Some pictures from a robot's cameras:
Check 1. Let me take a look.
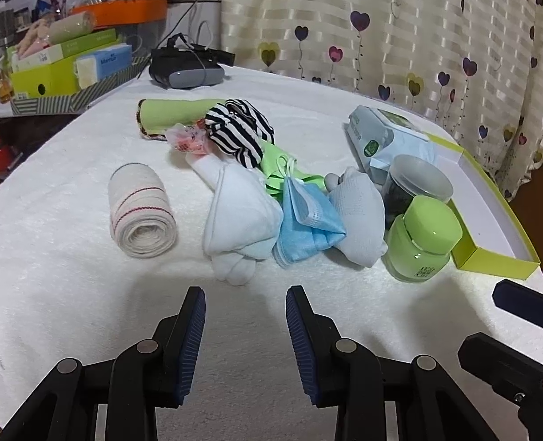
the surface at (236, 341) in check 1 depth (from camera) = 15.7 centimetres
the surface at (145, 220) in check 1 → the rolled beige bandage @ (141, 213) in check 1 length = 0.6 centimetres
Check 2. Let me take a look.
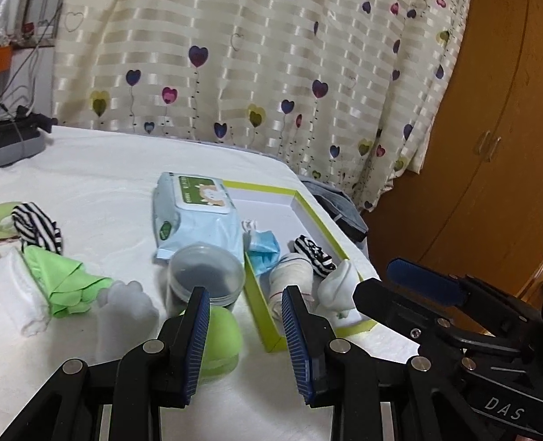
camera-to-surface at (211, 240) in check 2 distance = 28.5 centimetres
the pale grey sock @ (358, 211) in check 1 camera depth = 20.0 centimetres
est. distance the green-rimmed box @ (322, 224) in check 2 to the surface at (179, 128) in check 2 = 57.1 centimetres
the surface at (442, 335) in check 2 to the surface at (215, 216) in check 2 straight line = 24.9 centimetres
